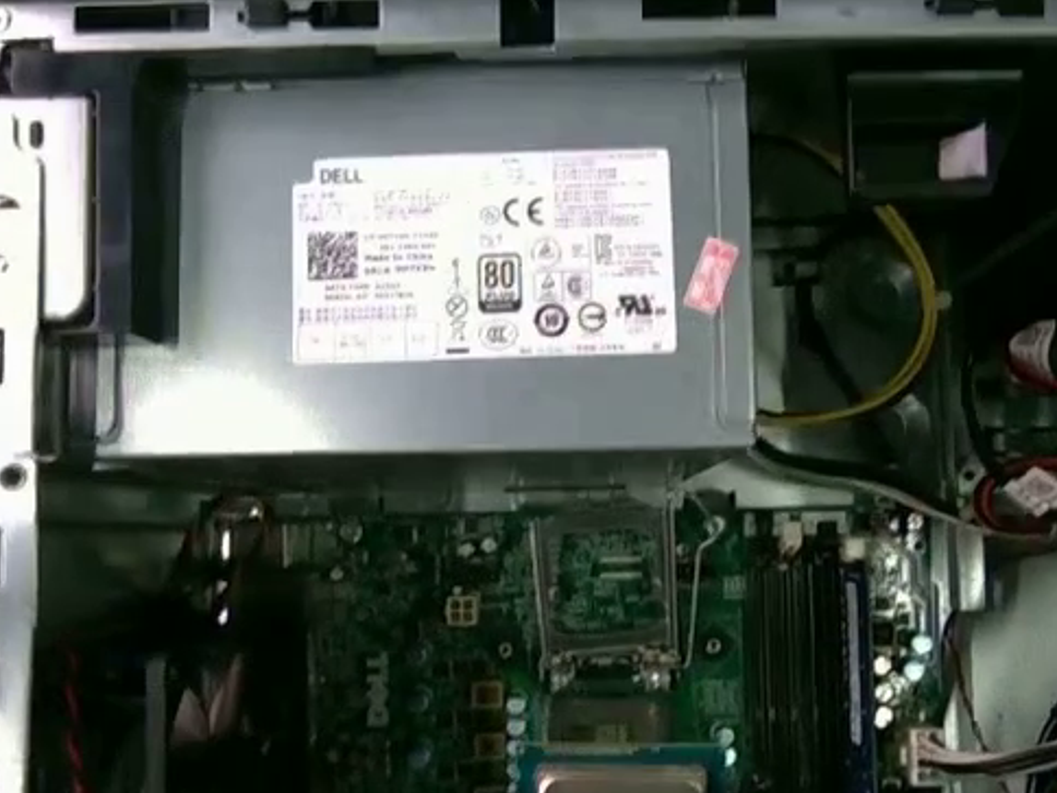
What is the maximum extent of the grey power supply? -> That's around 11.5 cm.
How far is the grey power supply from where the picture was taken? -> Approximately 17.6 cm.
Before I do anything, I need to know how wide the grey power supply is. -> 7.9 cm
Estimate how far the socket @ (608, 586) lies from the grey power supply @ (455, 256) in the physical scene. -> Looks like 16.4 cm.
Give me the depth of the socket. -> I'd say 31.3 cm.
